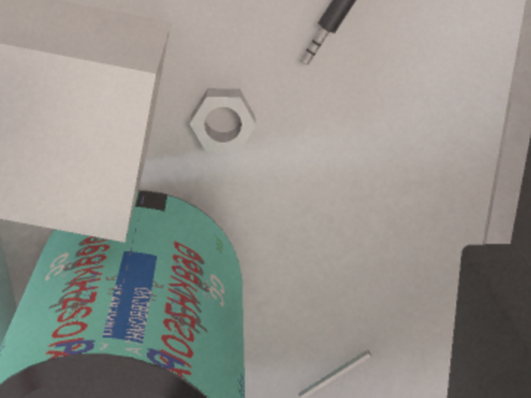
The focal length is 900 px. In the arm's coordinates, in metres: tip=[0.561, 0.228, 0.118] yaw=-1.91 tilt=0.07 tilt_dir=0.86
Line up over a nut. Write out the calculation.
Nut: at (223, 138)
Where the gripper would land: (209, 12)
Error right in the picture ≈ 0.005 m
Error up in the picture ≈ -0.043 m
Picture right, in the arm's axes = (cos(yaw), sin(yaw)) = (cos(-1.91), sin(-1.91)) = (-0.333, -0.943)
Picture up, in the arm's axes = (-sin(yaw), cos(yaw)) = (0.943, -0.333)
Move = error right · picture right + error up · picture up = 0.005 · (-0.333, -0.943) + (-0.043) · (0.943, -0.333) = (-0.042, 0.010) m
New position = tip + move = (0.561, 0.228) + (-0.042, 0.010) = (0.519, 0.238) m
Distance to move = √((-0.042)² + 0.010²) = 0.043 m
Lined up before moving (within 0.02 m)? 0.043 ≥ 0.02, so no
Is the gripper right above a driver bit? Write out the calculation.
Driver bit: at (335, 375)
Where the gripper would land: (209, 12)
Error right in the picture ≈ 0.047 m
Error up in the picture ≈ -0.137 m
Picture right, in the arm's axes = (cos(yaw), sin(yaw)) = (cos(-1.91), sin(-1.91)) = (-0.333, -0.943)
Picture up, in the arm's axes = (-sin(yaw), cos(yaw)) = (0.943, -0.333)
Move = error right · picture right + error up · picture up = 0.047 · (-0.333, -0.943) + (-0.137) · (0.943, -0.333) = (-0.145, 0.001) m
New position = tip + move = (0.561, 0.228) + (-0.145, 0.001) = (0.416, 0.229) m
Distance to move = √((-0.145)² + 0.001²) = 0.145 m
Lined up (within 0.02 m)? 0.145 ≥ 0.02, so no
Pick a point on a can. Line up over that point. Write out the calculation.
Can: at (123, 342)
Where the gripper would land: (209, 12)
Error right in the picture ≈ -0.019 m
Error up in the picture ≈ -0.063 m
Picture right, in the arm's axes = (cos(yaw), sin(yaw)) = (cos(-1.91), sin(-1.91)) = (-0.333, -0.943)
Picture up, in the arm's axes = (-sin(yaw), cos(yaw)) = (0.943, -0.333)
Move = error right · picture right + error up · picture up = -0.019 · (-0.333, -0.943) + (-0.063) · (0.943, -0.333) = (-0.053, 0.039) m
New position = tip + move = (0.561, 0.228) + (-0.053, 0.039) = (0.508, 0.267) m
Distance to move = √((-0.053)² + 0.039²) = 0.066 m
Lined up before moving (within 0.02 m)? 0.066 ≥ 0.02, so no
